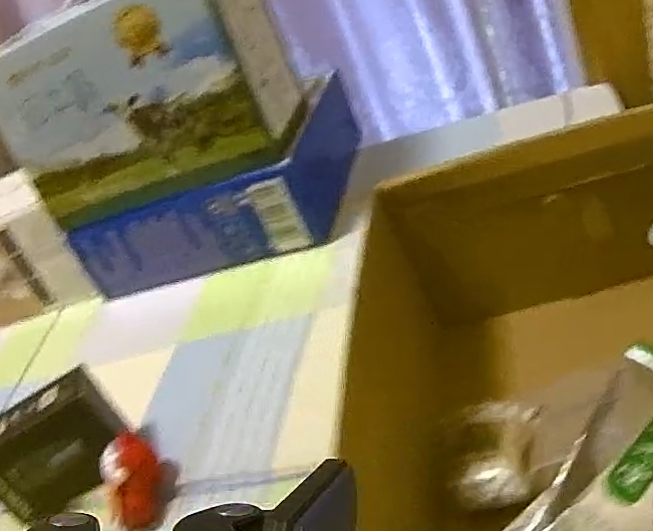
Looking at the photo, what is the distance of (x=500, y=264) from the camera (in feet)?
1.665

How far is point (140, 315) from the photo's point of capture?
0.763m

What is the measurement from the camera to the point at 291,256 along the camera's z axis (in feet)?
2.400

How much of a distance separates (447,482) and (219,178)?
1.304 ft

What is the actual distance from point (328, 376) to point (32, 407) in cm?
23.9

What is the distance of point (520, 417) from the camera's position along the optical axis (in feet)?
1.378

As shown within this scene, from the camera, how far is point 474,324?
0.536 m

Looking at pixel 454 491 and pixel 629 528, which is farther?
pixel 454 491

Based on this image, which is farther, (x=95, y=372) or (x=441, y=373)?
(x=95, y=372)

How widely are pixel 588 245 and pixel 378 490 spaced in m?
0.248

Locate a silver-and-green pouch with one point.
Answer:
[609, 506]

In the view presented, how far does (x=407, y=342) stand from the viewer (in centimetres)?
45.3

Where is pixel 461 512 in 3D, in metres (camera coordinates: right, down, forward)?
(0.071, 0.135, 0.393)

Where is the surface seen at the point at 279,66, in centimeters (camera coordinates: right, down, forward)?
(-5.1, -19.1, 71.7)

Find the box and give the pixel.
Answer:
[408,305]

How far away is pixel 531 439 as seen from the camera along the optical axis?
0.406 m

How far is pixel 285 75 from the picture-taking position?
73.3cm

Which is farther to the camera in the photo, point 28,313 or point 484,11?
point 484,11

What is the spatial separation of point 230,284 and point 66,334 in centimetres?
21.4
